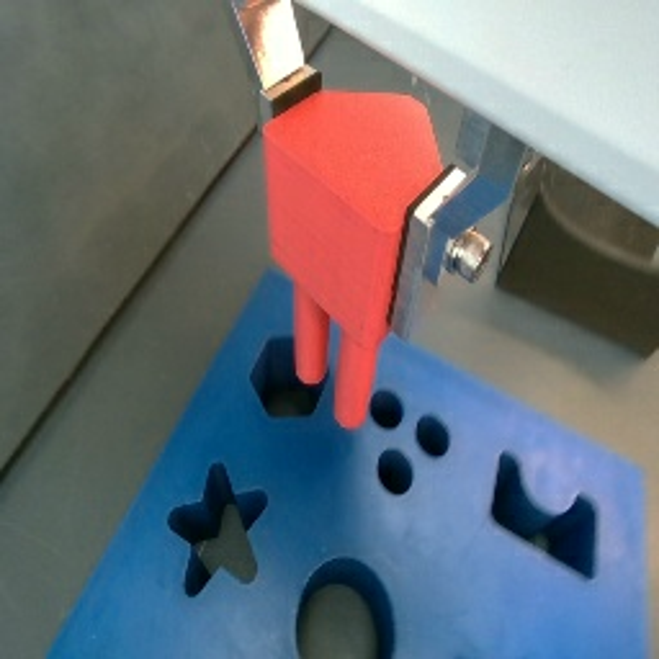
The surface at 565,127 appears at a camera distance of 0.064 m.
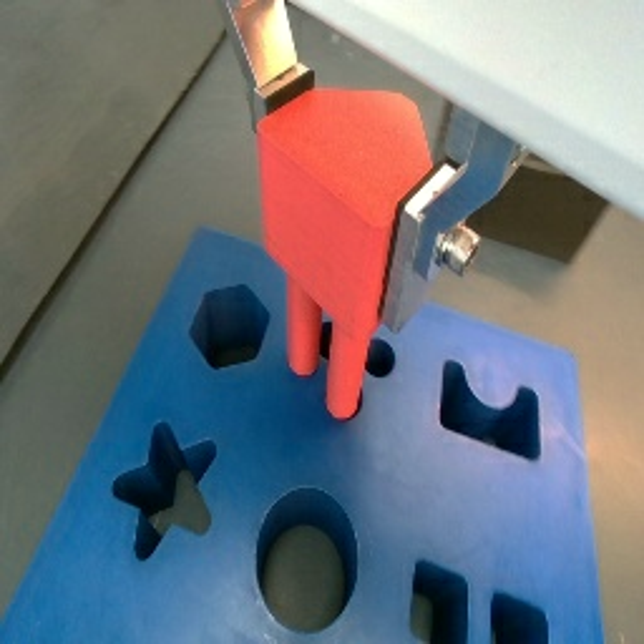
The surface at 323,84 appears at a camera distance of 0.414 m.
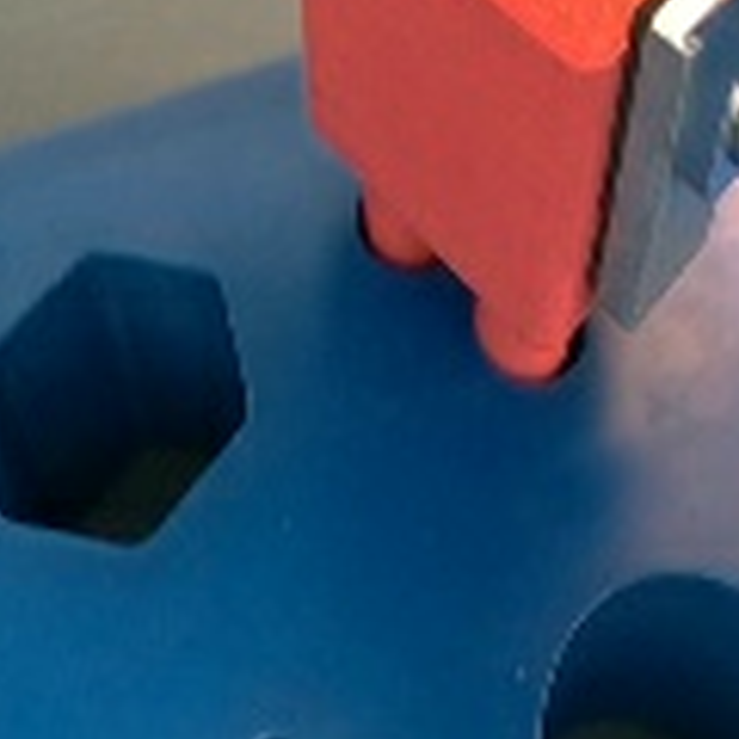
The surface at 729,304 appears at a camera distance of 0.162 m.
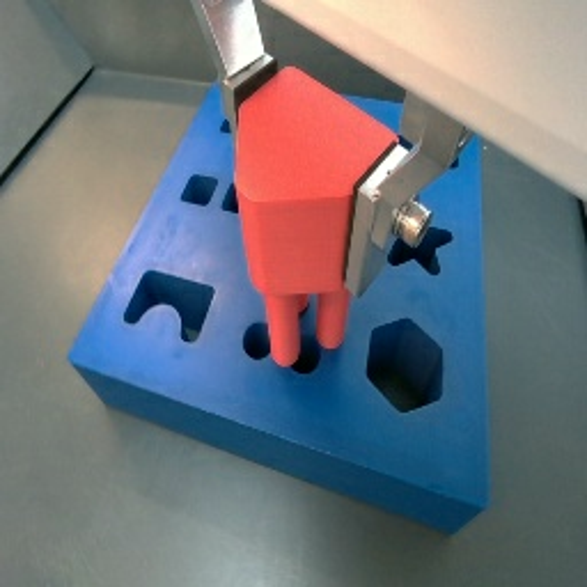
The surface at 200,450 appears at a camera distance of 0.230 m.
